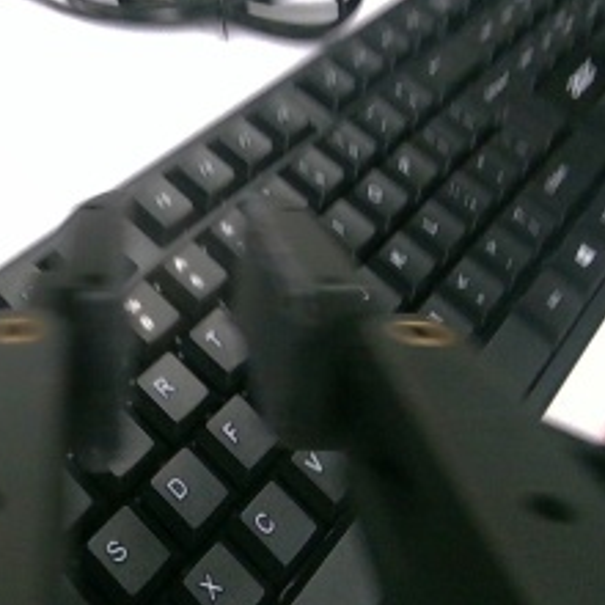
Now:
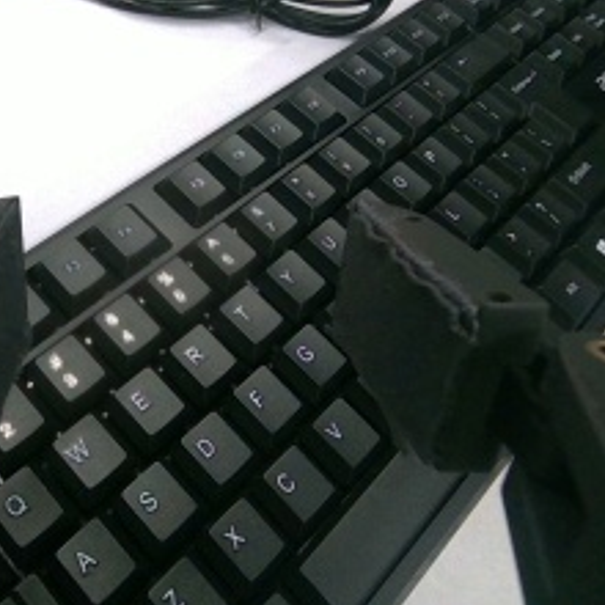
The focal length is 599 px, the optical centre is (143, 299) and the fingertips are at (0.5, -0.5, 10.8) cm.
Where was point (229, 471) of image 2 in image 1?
[203, 513]
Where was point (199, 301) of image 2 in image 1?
[168, 327]
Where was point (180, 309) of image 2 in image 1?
[147, 337]
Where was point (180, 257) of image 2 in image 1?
[146, 280]
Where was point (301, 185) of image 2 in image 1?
[272, 200]
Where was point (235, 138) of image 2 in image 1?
[203, 152]
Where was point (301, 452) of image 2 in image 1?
[280, 488]
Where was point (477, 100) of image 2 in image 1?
[450, 106]
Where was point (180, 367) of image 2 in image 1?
[149, 400]
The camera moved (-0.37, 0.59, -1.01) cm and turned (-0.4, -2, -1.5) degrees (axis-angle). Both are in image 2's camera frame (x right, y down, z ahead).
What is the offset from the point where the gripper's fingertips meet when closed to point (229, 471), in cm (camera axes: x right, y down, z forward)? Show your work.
In image 1: (203, 513)
Lens distortion: small
Without the rotation = (203, 513) rotated by (0.4, 2, 1.5) degrees = (218, 511)
Parallax in y = 511 - 471 = 40 px
Pixels from centre = 511 - 299 = 212 px
Depth = (focal length × move down - pixels from centre × move ahead) / parallax = (599 × 0.59 - 212 × (-1.01)) / 40 = (353.41 - (-214.12)) / 40 = 567.53 / 40 = 14.2 cm
Right of the camera = (x - centre x) × depth / focal length = (229 - 143) × 14.2 / 599 = 2.0 cm
Down from the camera = (y - centre y) × depth / focal length = (471 - 299) × 14.2 / 599 = 4.1 cm
From the fingertips = (right, down, depth) - fingertips = (2.0, 4.1, 14.2) - (0.5, -0.5, 10.8) = (1.5, 4.6, 3.4) cm
If I closed now, would that point be between the fingertips? no
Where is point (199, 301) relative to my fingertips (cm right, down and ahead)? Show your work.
In image 1: (168, 327)
Lens distortion: small
Without the rotation = (168, 327) rotated by (0.4, 2, 1.5) degrees = (188, 324)
Parallax in y = 324 - 301 = 23 px
Pixels from centre = 324 - 299 = 25 px
Depth = (focal length × move down - pixels from centre × move ahead) / parallax = (599 × 0.59 - 25 × (-1.01)) / 23 = (353.41 - (-25.25)) / 23 = 378.66 / 23 = 16.5 cm
Right of the camera = (x - centre x) × depth / focal length = (199 - 143) × 16.5 / 599 = 1.5 cm
Down from the camera = (y - centre y) × depth / focal length = (301 - 299) × 16.5 / 599 = 0.1 cm
From the fingertips = (right, down, depth) - fingertips = (1.5, 0.1, 16.5) - (0.5, -0.5, 10.8) = (1.0, 0.6, 5.7) cm
If I closed now, would that point be between the fingertips? no
